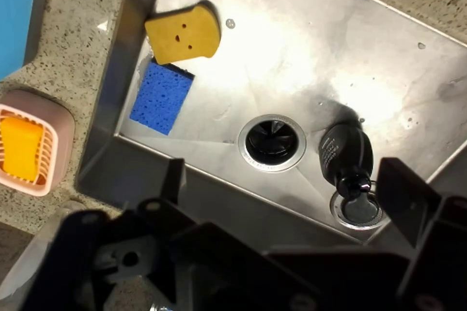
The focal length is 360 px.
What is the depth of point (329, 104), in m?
0.570
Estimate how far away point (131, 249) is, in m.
0.112
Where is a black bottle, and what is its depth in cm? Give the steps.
Location: (345, 151)
Edge pixels: (320, 165), (372, 157)
Size in pixels = √((372 − 320)² + (165 − 157)²) = 53 px
Actual size ≈ 8.0 cm
Depth = focal length × actual size / size in pixels = 360 × 8.0 / 53 = 54.3 cm
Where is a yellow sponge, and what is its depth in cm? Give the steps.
Location: (184, 33)
Edge pixels: (151, 47), (218, 25)
Size in pixels = √((218 − 151)² + (47 − 25)²) = 71 px
Actual size ≈ 10.7 cm
Depth = focal length × actual size / size in pixels = 360 × 10.7 / 71 = 54.3 cm
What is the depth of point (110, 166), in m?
0.578
